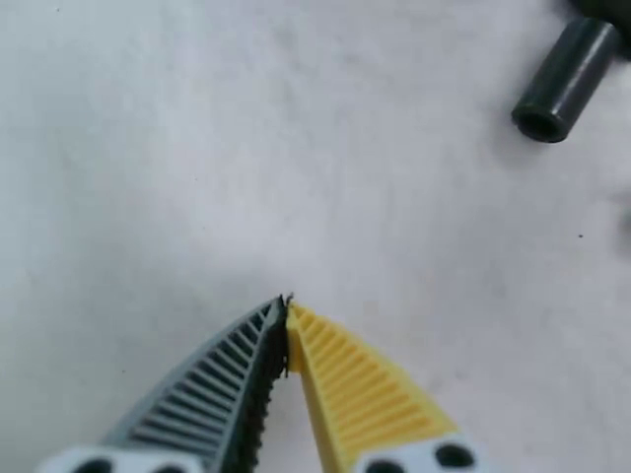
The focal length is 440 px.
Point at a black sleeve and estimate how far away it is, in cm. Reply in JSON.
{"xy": [564, 81], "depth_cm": 13.1}
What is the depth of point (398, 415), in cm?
8.6
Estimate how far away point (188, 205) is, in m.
0.151
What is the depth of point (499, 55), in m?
0.149
